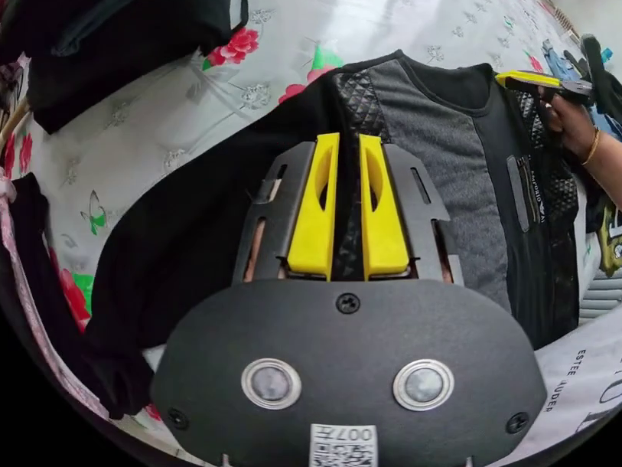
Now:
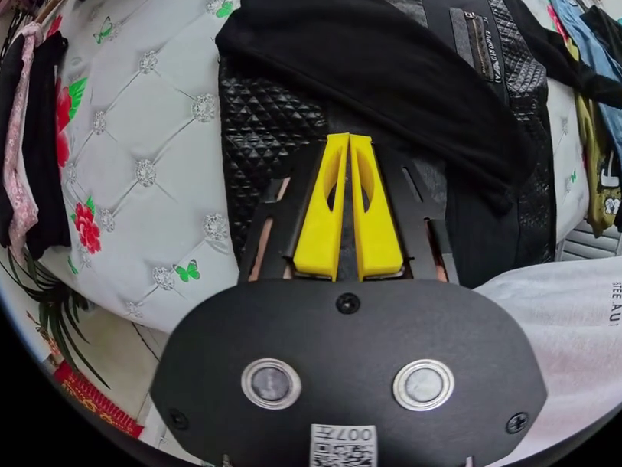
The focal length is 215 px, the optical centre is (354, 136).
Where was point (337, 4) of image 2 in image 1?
hidden
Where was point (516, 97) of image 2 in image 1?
[554, 227]
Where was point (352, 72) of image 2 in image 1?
hidden
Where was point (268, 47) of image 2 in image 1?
hidden
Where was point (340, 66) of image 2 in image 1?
hidden
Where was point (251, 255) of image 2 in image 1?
on the gripper
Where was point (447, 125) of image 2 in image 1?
[514, 290]
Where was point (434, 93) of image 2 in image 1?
[506, 269]
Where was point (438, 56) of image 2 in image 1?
[508, 231]
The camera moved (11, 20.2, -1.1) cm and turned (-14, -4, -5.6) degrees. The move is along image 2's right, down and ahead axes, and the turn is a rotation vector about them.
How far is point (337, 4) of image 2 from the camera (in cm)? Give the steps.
Match in image 1: hidden, so can't triangulate
Depth by eye ~ 23.7 cm
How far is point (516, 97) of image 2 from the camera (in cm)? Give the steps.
Match in image 1: (554, 227)
Lens distortion: too large to triangulate
Depth by eye ~ 29.3 cm
